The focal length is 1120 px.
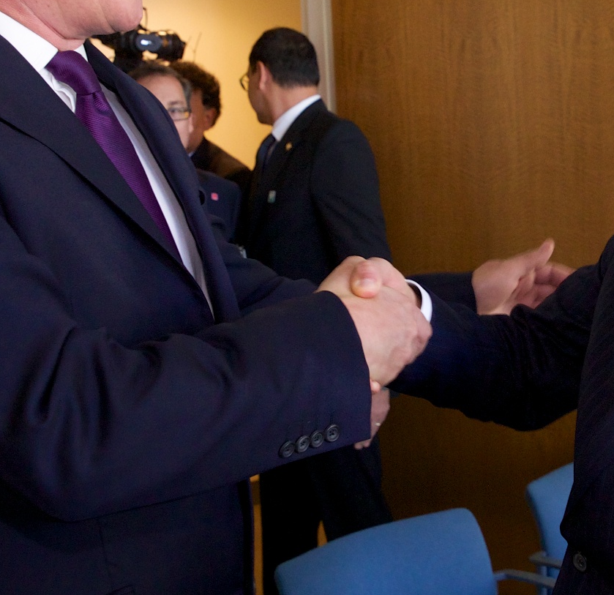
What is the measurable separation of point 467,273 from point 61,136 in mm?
1107

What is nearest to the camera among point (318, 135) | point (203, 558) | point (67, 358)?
point (67, 358)

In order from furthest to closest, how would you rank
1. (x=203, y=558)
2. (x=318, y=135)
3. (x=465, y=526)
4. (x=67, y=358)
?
(x=318, y=135), (x=465, y=526), (x=203, y=558), (x=67, y=358)

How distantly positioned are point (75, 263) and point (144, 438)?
0.72ft

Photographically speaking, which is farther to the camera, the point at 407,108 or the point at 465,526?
the point at 407,108

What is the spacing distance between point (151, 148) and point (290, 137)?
256 centimetres

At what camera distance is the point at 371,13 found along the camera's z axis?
419 cm

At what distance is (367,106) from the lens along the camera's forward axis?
425 cm

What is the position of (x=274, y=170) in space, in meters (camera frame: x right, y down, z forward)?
(-0.11, -0.45, 3.98)

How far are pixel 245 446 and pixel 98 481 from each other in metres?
0.15

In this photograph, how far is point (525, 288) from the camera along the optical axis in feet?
6.78

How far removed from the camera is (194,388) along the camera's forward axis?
111cm

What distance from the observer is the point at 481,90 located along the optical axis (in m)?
3.80

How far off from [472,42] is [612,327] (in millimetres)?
2551

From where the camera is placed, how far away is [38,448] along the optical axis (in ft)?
3.46

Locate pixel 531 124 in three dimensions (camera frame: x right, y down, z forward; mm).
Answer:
(743, -572, 3645)

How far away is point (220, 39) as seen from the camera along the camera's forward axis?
7.15m

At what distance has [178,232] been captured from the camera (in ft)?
4.68

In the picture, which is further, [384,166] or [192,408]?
[384,166]

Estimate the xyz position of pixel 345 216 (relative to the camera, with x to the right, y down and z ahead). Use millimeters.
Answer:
(127, -270, 3700)

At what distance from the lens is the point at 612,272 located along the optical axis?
5.03 feet

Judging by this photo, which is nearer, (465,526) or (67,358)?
(67,358)

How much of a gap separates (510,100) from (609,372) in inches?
96.9
